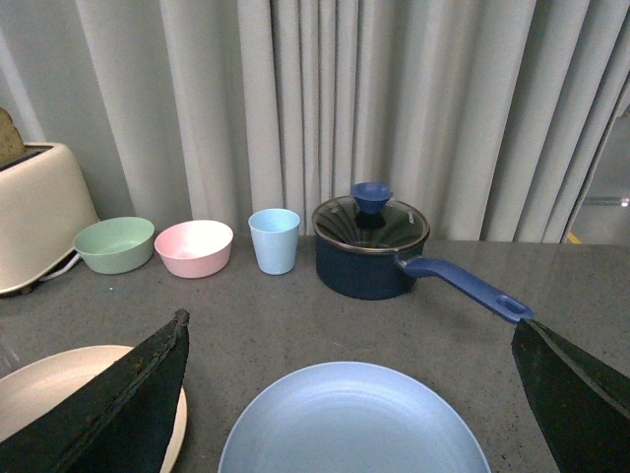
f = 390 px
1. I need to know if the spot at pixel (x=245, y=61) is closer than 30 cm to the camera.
No.
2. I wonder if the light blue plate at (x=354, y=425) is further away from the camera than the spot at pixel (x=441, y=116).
No.
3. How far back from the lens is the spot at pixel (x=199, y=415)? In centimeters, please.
About 39.2 cm.
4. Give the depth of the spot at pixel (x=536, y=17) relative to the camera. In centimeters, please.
Somewhere near 52.8 cm.
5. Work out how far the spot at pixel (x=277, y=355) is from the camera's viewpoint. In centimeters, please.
Around 46.4 cm.
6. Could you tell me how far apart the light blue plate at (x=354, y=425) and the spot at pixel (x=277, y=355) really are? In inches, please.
Looks like 5.1 in.
